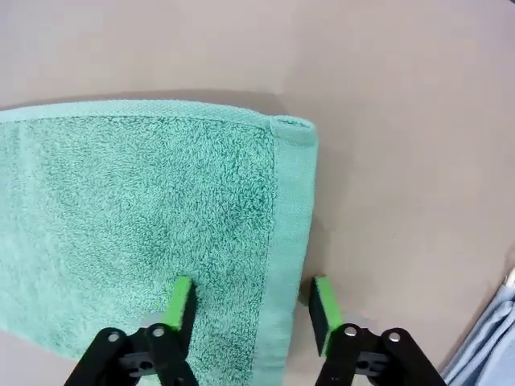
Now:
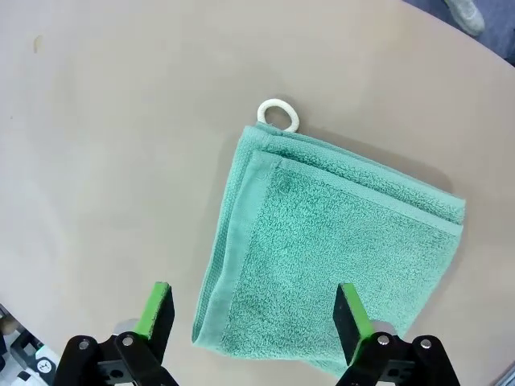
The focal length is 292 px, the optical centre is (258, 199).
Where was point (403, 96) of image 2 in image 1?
[52, 42]
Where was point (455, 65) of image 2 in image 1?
out of view
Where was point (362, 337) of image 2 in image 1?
on the gripper
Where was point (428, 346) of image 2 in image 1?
on the gripper
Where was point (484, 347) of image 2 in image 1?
hidden
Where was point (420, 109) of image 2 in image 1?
[71, 45]
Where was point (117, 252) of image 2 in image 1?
out of view
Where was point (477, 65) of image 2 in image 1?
out of view
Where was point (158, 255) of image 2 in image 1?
out of view
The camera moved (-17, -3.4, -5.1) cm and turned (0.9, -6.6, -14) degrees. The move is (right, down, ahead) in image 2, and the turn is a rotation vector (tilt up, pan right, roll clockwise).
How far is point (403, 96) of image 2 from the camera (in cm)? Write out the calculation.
In image 1: (52, 42)
Lens distortion: too large to triangulate
Depth by eye ≈ 17.2 cm
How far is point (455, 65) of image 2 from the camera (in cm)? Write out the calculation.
In image 1: out of view, so can't triangulate
Depth by eye ≈ 15.5 cm
